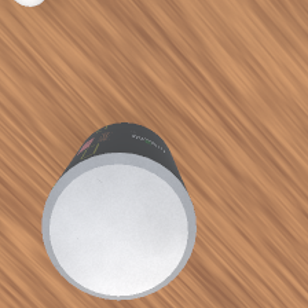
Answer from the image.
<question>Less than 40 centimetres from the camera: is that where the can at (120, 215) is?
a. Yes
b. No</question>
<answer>a. Yes</answer>
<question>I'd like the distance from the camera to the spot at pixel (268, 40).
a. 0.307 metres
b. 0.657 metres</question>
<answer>a. 0.307 metres</answer>
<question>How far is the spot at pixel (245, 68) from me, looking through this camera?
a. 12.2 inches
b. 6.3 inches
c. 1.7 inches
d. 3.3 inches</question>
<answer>a. 12.2 inches</answer>
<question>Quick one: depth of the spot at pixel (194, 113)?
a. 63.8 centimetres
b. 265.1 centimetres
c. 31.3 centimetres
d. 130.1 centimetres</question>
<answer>c. 31.3 centimetres</answer>
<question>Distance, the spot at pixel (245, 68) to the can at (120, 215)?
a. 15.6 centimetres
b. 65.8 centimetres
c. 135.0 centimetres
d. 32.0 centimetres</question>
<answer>a. 15.6 centimetres</answer>
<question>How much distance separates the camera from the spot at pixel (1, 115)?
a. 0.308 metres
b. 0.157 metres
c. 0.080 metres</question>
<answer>a. 0.308 metres</answer>
